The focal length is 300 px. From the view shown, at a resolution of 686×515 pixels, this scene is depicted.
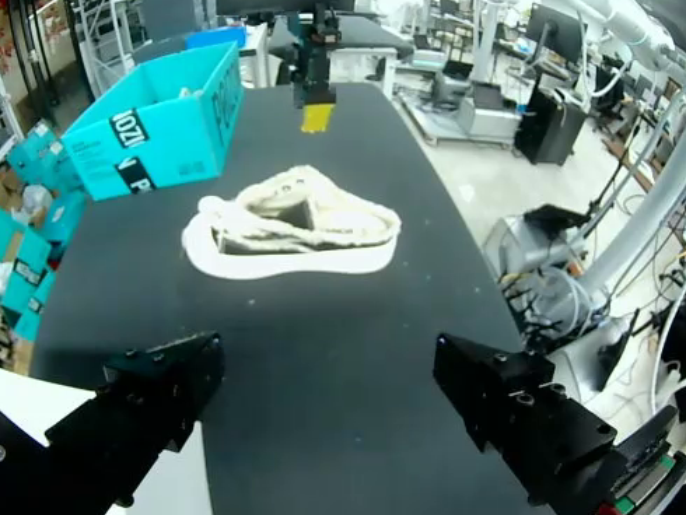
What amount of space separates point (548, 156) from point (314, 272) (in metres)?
2.318

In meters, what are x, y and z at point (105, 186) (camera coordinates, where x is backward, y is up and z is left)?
(-0.405, 0.123, 0.438)

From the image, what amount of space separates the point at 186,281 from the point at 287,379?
7.16 inches

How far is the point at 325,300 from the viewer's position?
13.41 inches

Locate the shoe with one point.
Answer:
[290, 221]

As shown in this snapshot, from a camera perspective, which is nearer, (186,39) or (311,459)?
(311,459)

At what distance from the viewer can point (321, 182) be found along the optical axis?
332 mm

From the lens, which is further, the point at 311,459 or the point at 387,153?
the point at 387,153

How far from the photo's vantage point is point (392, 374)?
0.292m

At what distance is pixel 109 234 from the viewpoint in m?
0.381

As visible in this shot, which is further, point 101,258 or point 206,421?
point 101,258

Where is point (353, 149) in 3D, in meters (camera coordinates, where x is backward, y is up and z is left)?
(-0.525, 0.201, -0.021)

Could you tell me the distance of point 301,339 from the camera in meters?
0.311

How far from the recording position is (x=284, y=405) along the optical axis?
267 millimetres

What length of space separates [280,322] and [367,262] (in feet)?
0.403

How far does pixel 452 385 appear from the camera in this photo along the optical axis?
93 mm

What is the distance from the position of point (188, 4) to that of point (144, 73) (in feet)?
3.170

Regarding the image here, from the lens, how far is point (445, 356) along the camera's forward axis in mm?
101
